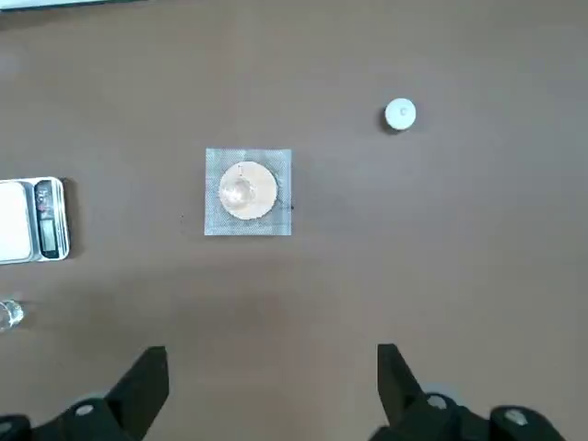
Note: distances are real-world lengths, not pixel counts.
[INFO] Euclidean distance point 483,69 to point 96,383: 90.9 cm
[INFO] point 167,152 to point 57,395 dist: 50.2 cm
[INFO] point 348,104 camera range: 63.3 cm
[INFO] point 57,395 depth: 66.8 cm
